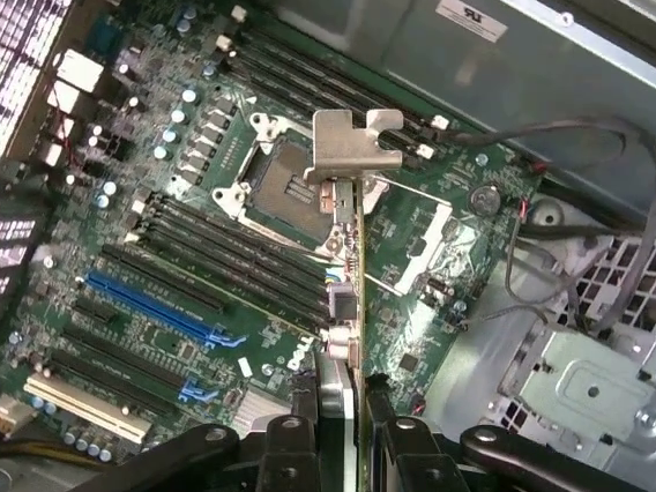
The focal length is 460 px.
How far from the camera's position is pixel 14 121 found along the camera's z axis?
25.3cm

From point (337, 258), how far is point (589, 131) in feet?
0.514

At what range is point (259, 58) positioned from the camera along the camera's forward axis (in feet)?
0.968

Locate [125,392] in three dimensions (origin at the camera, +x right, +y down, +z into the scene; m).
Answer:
(-0.139, 0.100, 0.303)

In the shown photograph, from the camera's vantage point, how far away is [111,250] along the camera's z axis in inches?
11.57

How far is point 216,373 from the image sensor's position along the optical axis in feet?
1.014

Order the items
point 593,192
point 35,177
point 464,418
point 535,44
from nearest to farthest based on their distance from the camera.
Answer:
point 535,44 → point 35,177 → point 593,192 → point 464,418

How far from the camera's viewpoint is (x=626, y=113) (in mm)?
203

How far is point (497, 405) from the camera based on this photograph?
337 millimetres

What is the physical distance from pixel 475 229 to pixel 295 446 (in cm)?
24.9

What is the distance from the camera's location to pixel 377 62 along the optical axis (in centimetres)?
29.0

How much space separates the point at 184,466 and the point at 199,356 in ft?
0.759

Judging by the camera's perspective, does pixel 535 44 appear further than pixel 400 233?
No

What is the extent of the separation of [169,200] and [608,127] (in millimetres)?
249

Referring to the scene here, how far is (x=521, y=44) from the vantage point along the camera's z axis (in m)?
0.195

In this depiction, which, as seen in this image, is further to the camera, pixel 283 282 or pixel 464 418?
pixel 464 418

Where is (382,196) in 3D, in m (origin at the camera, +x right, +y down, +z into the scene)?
(0.036, -0.032, 0.300)

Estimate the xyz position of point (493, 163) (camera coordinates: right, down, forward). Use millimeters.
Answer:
(112, -56, 311)

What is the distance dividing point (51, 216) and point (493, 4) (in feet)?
0.938

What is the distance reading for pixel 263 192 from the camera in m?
0.301

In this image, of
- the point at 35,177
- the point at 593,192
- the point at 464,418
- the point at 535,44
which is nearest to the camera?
the point at 535,44

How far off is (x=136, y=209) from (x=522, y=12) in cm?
23.0

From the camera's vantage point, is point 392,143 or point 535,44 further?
point 392,143
